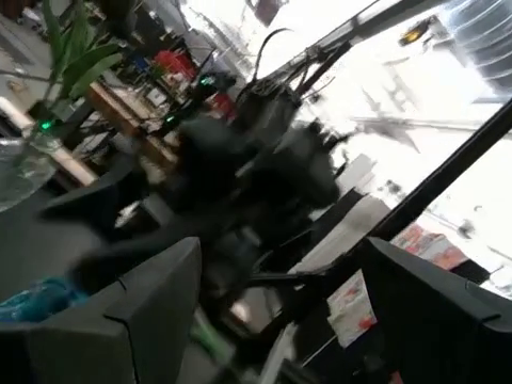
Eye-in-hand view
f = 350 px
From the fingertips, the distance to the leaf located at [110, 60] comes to 0.391 m.
